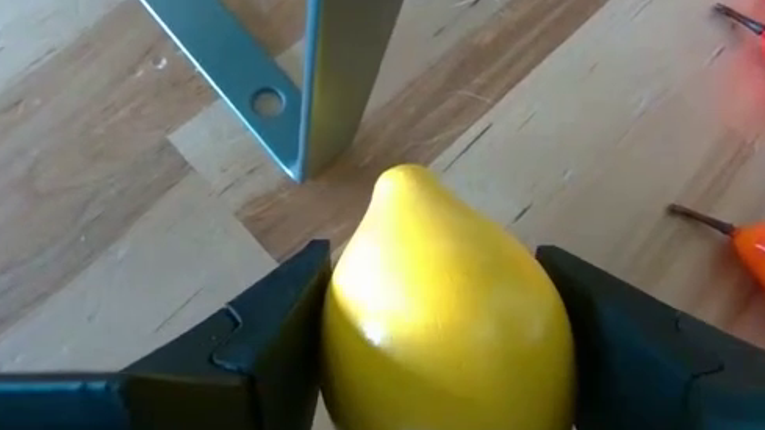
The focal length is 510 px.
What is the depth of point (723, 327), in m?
0.12
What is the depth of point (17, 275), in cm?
10.0
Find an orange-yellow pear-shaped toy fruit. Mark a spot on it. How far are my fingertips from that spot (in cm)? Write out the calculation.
Where the fingertips would meet: pixel (430, 271), depth ≈ 11.0 cm
Orange-yellow pear-shaped toy fruit: pixel (448, 382), depth ≈ 7.1 cm
Forward = object depth − fingertip depth = 7.1 − 11.0 = -3.9 cm
Right of the fingertips ≈ -0.1 cm
Down from the fingertips ≈ 0.9 cm
Total distance = √(forward² + right² + down²) = √((-3.9)² + (-0.1)² + 0.9²) = 4.0 cm
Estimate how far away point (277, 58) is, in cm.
12.0
